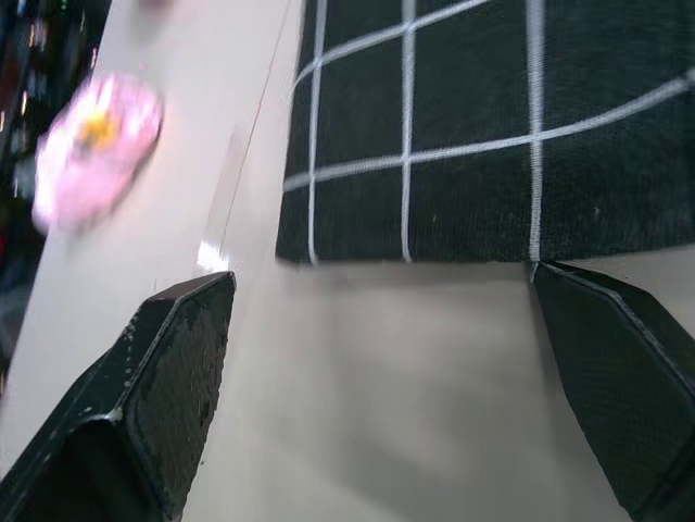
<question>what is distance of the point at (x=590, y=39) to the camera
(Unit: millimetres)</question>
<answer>83</answer>
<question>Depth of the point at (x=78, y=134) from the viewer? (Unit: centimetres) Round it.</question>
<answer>27</answer>
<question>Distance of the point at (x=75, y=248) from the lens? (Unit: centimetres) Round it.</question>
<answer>35</answer>
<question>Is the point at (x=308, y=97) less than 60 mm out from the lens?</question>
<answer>No.</answer>
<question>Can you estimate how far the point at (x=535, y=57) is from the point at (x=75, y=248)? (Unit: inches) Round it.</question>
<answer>15</answer>
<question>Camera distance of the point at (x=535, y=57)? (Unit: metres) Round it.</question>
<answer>0.09</answer>
